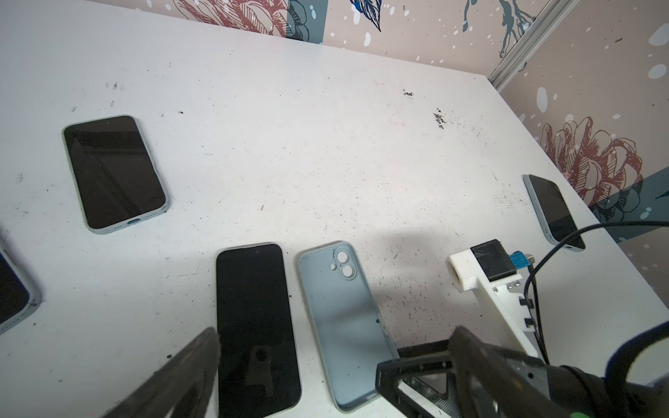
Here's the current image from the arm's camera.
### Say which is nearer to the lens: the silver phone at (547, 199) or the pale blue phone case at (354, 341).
the pale blue phone case

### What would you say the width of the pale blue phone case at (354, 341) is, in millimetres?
78 mm

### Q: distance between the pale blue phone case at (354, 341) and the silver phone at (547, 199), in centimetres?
47.0 cm

